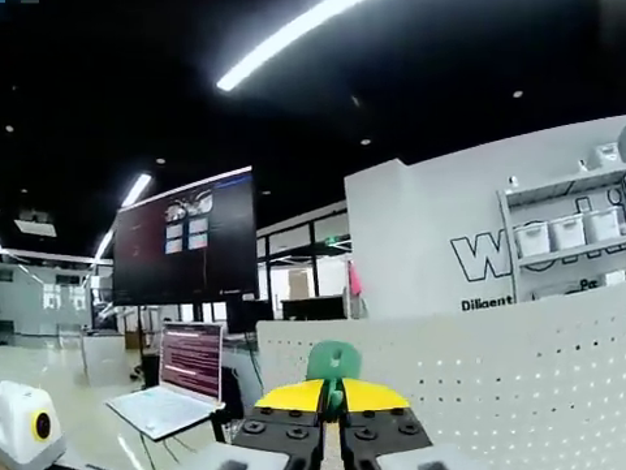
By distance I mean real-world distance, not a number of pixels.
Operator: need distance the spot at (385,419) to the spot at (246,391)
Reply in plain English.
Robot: The spot at (385,419) and the spot at (246,391) sit about 2.61 m from each other.
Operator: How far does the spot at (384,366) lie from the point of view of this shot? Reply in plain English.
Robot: In camera coordinates, the spot at (384,366) has a depth of 0.33 m.
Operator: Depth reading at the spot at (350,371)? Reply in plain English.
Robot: The spot at (350,371) has a depth from the camera of 0.11 m.
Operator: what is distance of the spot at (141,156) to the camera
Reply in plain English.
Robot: The estimated depth of the spot at (141,156) from the camera is 2.66 m.
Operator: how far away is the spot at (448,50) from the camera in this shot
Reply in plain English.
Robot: The spot at (448,50) lies at roughly 1.62 m from the camera.
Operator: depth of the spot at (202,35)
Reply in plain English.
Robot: Looking through the camera, the spot at (202,35) is about 1.46 m away.
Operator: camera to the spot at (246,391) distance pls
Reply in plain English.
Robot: The estimated depth of the spot at (246,391) from the camera is 2.19 m.
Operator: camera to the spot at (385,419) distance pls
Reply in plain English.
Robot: Relative to the camera, the spot at (385,419) sits at a depth of 0.06 m.
